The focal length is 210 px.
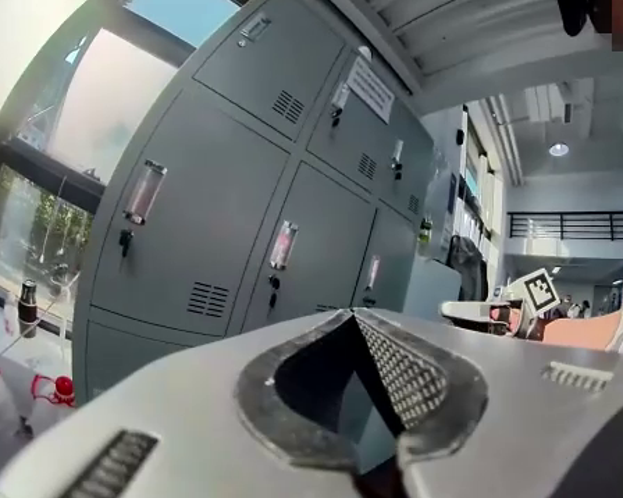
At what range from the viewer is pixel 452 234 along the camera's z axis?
2051mm

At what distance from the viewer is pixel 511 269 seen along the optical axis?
4.703m

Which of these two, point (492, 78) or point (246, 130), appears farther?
point (492, 78)

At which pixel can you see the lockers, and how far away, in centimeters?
[221, 234], 40.2 centimeters

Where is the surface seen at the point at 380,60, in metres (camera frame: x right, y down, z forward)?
(0.477, -1.418, 1.136)

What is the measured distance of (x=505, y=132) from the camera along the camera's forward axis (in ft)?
10.553

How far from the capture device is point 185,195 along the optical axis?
0.355m

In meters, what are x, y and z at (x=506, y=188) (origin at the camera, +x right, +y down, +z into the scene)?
(5.967, -1.655, 4.590)

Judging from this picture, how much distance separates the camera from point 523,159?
3828 millimetres

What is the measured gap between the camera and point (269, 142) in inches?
16.53

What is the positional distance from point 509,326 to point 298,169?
1.673 ft

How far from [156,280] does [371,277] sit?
1.829 feet

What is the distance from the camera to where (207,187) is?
373 millimetres

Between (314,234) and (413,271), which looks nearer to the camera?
(314,234)

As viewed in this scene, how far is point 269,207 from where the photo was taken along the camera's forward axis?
0.446 m

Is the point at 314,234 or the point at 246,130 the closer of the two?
the point at 246,130

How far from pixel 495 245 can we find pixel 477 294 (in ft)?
12.203

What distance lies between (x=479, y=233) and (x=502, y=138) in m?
2.649
